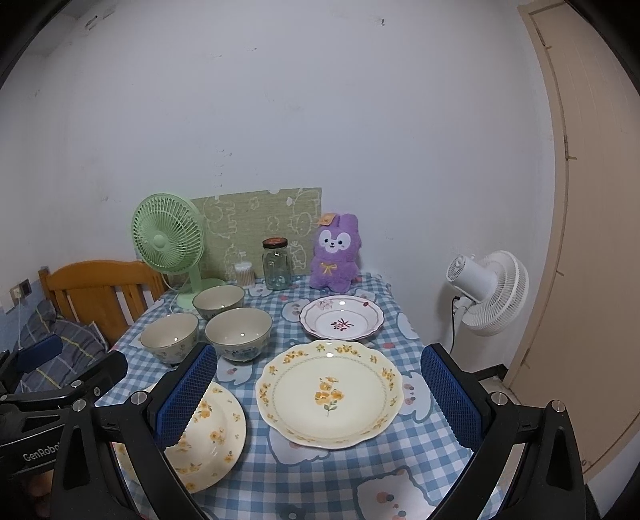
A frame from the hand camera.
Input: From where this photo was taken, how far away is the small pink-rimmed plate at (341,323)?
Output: roughly 53.4 cm
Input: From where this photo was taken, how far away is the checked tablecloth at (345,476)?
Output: roughly 22.1 cm
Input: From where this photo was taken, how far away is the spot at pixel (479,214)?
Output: roughly 74.9 cm
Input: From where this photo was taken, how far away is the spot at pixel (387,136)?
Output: roughly 64.6 cm
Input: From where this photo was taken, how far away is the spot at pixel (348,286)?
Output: roughly 68.5 cm
